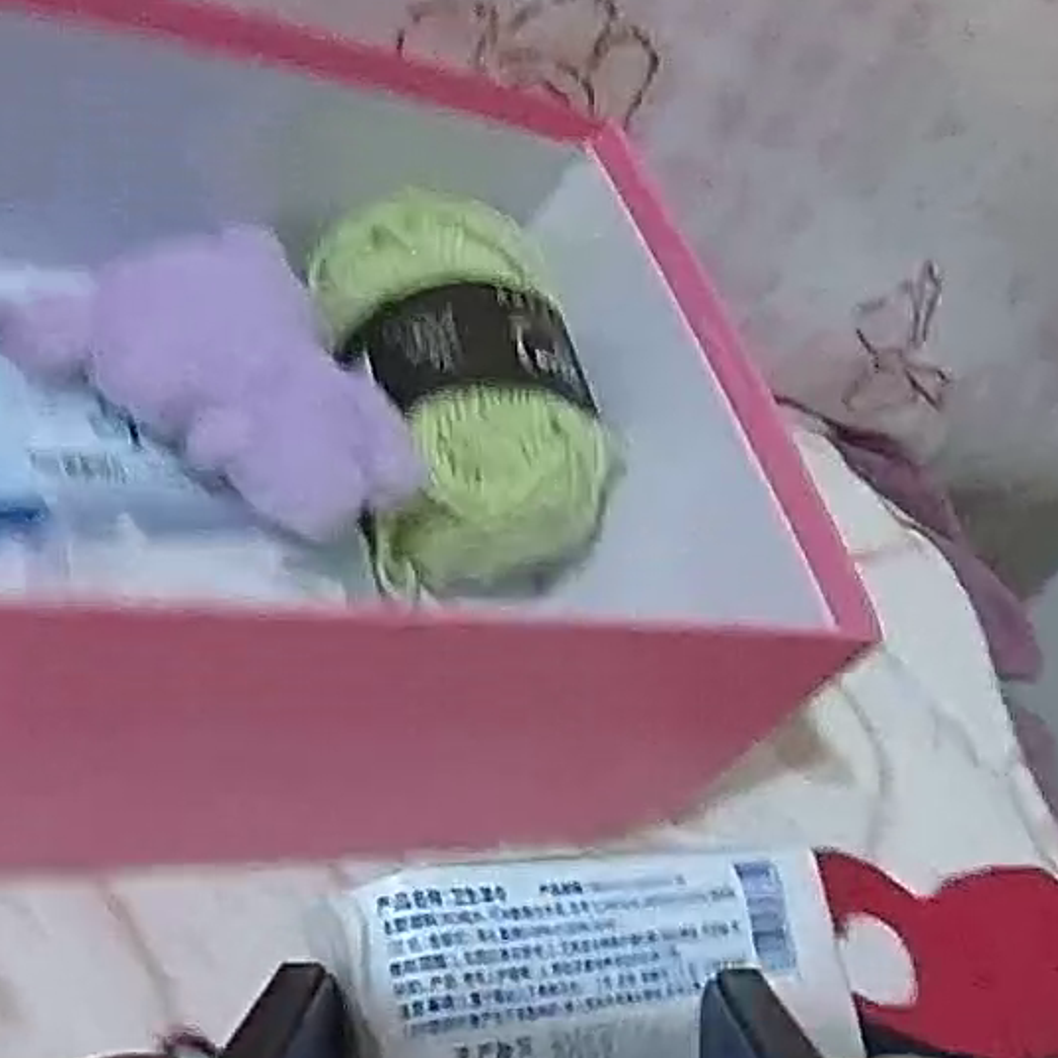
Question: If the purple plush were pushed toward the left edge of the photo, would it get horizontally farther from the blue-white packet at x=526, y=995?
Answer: yes

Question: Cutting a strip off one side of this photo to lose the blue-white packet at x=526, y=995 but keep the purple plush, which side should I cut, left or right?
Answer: right

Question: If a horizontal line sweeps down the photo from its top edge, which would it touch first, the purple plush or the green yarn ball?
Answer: the purple plush

